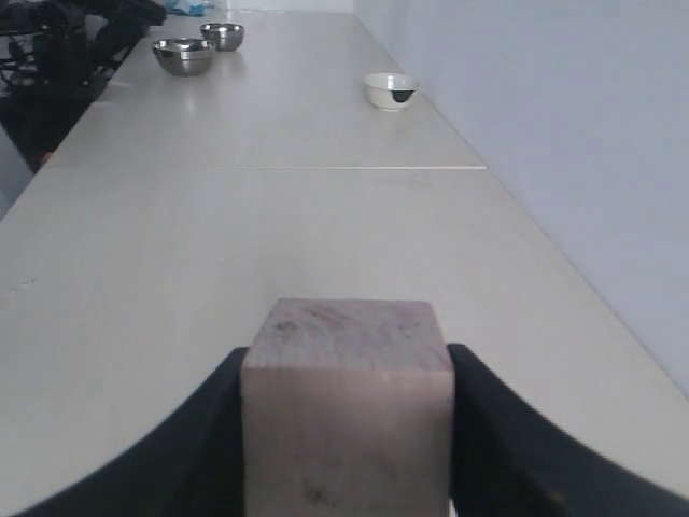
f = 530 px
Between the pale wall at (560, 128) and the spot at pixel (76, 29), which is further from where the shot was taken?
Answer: the spot at pixel (76, 29)
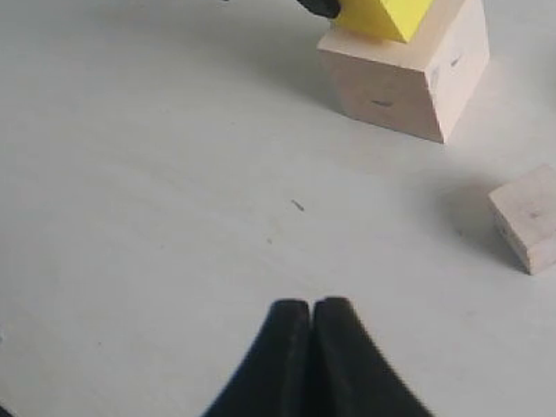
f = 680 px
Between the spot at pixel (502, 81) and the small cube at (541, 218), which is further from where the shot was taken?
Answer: the spot at pixel (502, 81)
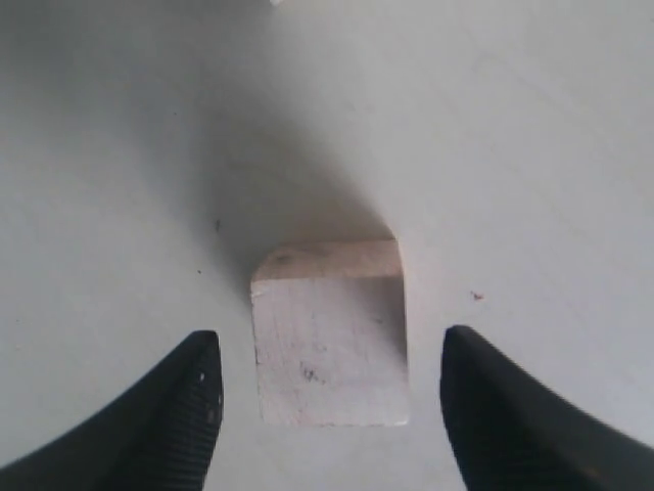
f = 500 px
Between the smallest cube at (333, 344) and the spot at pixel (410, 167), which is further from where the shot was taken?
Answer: the spot at pixel (410, 167)
